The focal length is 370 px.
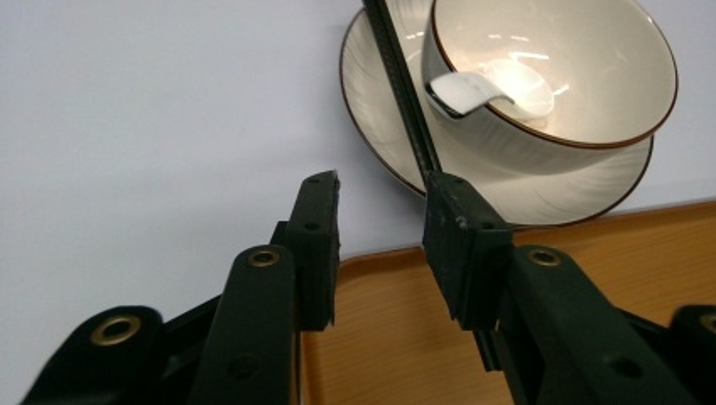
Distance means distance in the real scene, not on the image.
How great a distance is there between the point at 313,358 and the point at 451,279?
0.099 metres

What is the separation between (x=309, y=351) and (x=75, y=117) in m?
0.173

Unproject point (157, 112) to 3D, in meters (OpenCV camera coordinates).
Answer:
(-0.111, -0.050, 0.202)

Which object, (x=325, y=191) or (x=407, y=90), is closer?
(x=325, y=191)

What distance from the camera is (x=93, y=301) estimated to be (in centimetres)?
16.0

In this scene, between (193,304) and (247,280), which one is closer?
(247,280)

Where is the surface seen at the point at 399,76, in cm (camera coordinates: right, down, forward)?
(2.0, -6.2, 17.9)

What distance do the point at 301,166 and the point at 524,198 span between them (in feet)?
0.406

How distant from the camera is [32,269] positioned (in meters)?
0.162

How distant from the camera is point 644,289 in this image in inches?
7.61

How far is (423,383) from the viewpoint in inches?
6.36

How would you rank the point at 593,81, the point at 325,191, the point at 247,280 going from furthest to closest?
the point at 593,81
the point at 325,191
the point at 247,280

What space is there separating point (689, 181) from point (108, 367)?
305mm

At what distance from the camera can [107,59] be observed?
0.210 meters

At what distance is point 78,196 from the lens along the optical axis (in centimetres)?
17.7

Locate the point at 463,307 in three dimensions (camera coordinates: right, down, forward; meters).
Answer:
(0.024, 0.024, 0.082)

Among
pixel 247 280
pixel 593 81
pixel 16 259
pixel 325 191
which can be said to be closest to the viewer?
pixel 247 280

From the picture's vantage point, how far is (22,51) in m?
0.204

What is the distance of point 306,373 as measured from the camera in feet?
0.511

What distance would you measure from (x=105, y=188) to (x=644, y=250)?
288 millimetres

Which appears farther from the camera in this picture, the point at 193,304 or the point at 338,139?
the point at 338,139

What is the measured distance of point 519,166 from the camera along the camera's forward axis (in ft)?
0.545

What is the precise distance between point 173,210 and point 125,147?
0.147 feet
